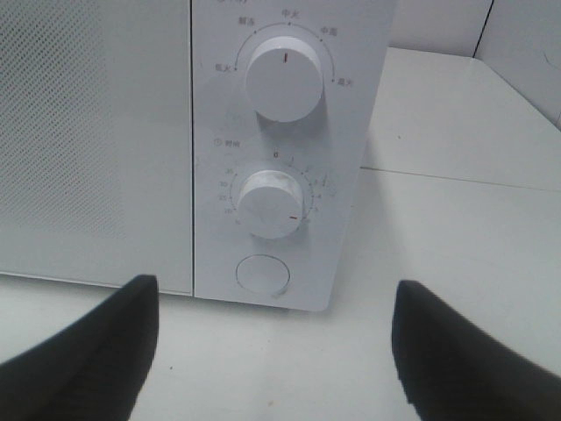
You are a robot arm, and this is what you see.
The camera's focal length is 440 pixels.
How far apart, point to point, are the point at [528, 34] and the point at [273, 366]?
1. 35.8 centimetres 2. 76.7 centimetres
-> 2.
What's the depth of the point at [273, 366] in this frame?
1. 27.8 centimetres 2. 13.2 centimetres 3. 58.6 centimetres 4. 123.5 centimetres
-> 1.
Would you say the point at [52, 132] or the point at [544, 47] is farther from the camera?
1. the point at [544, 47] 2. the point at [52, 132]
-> 1.
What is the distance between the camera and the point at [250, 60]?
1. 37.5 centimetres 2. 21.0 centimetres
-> 2.
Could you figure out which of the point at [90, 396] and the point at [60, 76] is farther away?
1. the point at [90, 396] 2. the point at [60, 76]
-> 2.
